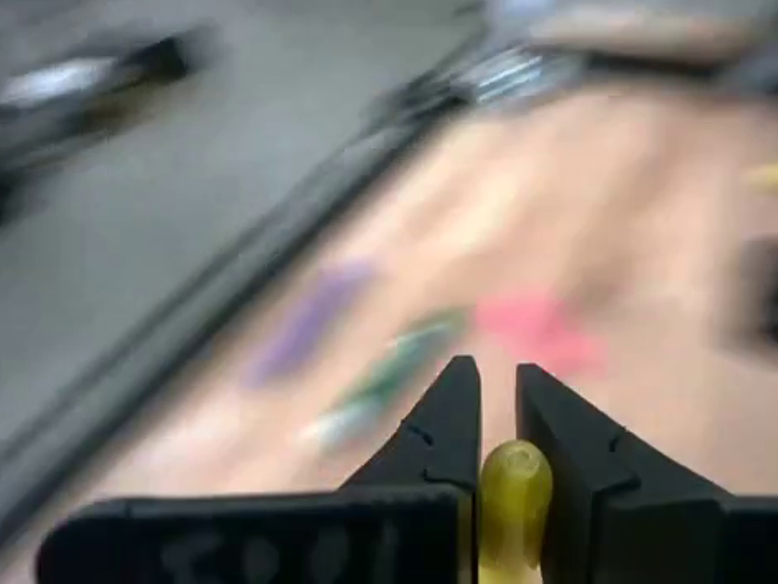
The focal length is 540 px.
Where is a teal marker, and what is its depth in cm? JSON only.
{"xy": [353, 416], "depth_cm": 34.6}
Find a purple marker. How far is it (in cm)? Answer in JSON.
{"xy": [342, 281], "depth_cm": 43.8}
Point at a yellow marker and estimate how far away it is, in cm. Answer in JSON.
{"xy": [518, 474], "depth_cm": 7.7}
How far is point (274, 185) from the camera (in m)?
1.99
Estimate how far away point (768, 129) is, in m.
0.53
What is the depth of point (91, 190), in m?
2.12
